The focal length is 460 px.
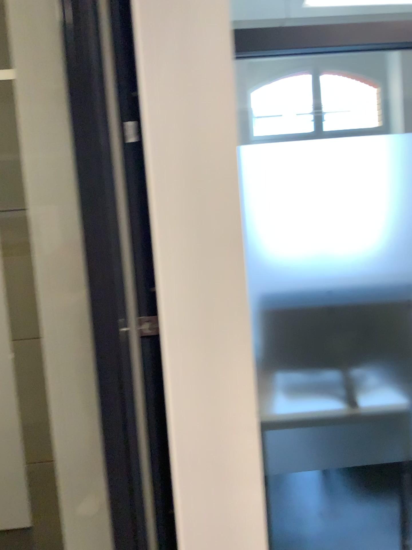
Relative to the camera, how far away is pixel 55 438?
126 centimetres

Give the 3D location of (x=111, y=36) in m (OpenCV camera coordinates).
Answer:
(-0.24, -0.60, 1.15)

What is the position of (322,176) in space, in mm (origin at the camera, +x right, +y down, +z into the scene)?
(416, -351, 1653)

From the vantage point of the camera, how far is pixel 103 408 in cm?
114

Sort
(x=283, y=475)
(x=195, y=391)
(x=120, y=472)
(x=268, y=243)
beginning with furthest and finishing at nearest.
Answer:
(x=283, y=475), (x=268, y=243), (x=195, y=391), (x=120, y=472)

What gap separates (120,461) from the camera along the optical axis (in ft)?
3.78

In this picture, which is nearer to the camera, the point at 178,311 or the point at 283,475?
the point at 178,311

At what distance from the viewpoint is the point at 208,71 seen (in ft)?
3.92

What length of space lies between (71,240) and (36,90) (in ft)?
1.33

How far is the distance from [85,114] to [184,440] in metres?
0.89

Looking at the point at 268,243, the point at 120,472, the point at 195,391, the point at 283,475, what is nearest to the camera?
the point at 120,472

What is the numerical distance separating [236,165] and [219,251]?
1.62ft

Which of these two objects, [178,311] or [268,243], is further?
[268,243]

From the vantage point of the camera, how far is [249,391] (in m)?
1.27

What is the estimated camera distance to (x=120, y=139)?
1203 millimetres

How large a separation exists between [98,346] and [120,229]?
0.31m

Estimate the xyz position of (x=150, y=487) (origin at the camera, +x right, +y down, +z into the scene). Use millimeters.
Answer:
(-155, 585, 1250)

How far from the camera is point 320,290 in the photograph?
1.69 m

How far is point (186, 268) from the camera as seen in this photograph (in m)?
1.23

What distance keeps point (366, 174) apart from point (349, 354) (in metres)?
0.67

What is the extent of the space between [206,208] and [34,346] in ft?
3.37

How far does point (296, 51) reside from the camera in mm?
1586

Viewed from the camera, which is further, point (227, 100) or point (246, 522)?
point (246, 522)
